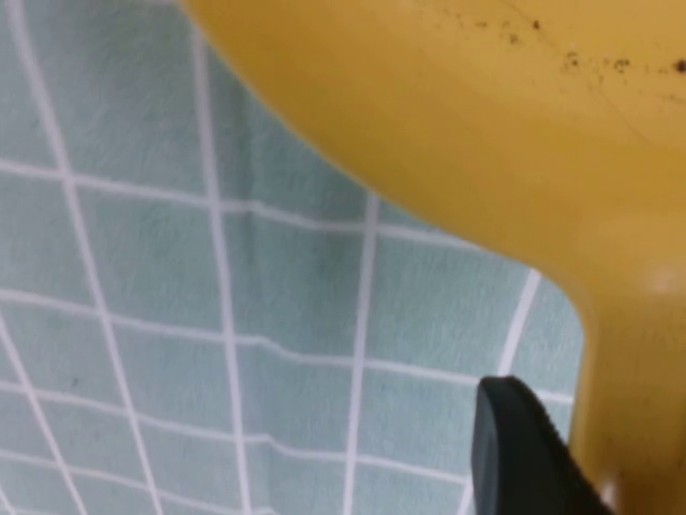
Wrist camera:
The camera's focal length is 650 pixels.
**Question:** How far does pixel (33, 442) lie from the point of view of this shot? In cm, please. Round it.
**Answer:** 27

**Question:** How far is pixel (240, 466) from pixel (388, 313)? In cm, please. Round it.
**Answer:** 10

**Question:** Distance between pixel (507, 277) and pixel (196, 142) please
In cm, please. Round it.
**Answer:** 9

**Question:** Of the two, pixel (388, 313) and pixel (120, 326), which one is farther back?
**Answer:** pixel (120, 326)

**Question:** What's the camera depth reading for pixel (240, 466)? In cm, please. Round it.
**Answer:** 25

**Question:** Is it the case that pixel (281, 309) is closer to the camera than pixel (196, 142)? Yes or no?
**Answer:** no

